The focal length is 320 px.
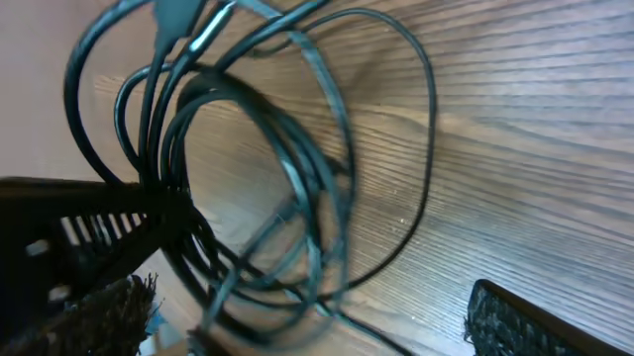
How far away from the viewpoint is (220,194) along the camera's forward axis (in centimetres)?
41.2

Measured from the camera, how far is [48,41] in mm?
605

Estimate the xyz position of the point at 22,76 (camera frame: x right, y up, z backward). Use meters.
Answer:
(-0.540, 0.185, -0.589)

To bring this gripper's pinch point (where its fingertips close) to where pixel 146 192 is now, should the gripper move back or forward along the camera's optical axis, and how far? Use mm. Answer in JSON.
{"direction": "forward", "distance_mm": 61}

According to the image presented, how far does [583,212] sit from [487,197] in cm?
4.9

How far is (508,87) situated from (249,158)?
0.847 feet

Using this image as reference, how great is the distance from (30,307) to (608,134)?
275mm

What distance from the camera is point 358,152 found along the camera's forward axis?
0.268 metres

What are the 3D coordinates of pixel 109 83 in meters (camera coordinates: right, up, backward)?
(-0.388, 0.176, -0.605)

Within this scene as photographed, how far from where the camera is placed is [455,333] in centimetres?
23.7

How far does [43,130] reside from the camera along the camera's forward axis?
0.627 metres

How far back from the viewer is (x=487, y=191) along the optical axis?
208 mm

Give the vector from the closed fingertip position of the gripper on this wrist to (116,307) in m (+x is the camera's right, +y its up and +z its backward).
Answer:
(-0.048, 0.003, 0.018)

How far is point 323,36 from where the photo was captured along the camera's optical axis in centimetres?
27.2

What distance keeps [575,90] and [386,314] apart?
21.0 cm

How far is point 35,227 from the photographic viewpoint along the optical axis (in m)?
0.122

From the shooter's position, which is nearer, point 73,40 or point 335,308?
point 335,308

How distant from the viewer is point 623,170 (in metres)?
0.165

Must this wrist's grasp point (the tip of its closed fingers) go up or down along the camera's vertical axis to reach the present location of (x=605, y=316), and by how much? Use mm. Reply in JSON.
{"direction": "down", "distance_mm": 44}

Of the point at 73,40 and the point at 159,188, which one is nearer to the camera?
the point at 159,188

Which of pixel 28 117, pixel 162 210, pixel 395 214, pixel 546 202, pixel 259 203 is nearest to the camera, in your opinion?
pixel 162 210

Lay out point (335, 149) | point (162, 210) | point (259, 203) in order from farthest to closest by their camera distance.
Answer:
point (259, 203) → point (335, 149) → point (162, 210)

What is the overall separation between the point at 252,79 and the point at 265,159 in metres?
0.086

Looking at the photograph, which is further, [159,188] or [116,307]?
[159,188]

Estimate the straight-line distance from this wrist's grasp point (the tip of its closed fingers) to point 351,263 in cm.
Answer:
20.3

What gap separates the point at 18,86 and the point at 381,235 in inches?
28.24

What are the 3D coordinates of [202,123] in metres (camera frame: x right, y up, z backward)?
(-0.144, 0.069, -0.415)
